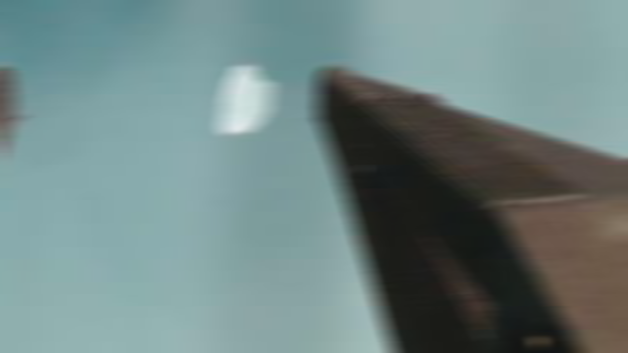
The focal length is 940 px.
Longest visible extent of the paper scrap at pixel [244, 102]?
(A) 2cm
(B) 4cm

A

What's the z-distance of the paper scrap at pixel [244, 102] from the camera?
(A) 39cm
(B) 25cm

B

